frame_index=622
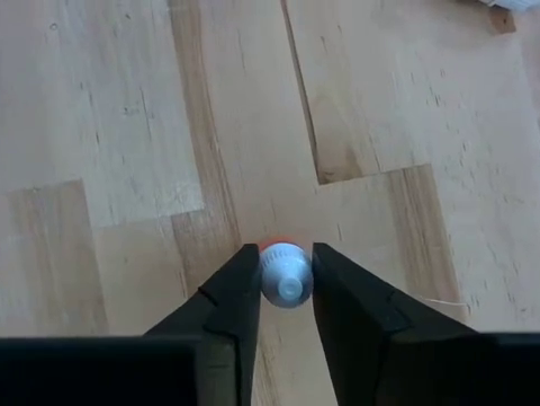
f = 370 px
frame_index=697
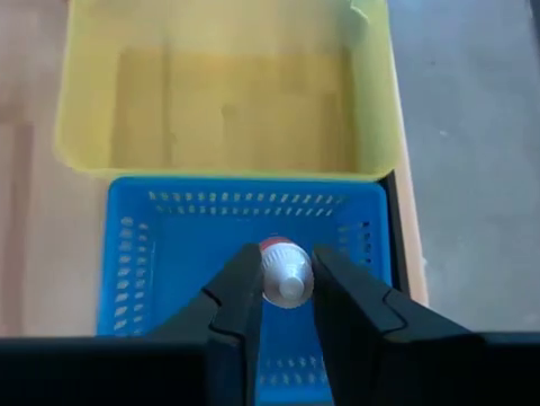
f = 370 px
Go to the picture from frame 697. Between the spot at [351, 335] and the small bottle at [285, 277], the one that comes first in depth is the spot at [351, 335].
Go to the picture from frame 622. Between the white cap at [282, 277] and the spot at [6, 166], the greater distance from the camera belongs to the spot at [6, 166].
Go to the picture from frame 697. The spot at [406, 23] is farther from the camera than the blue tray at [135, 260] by 110.7 cm.
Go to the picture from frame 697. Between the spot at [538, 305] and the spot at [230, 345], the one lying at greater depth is the spot at [538, 305].
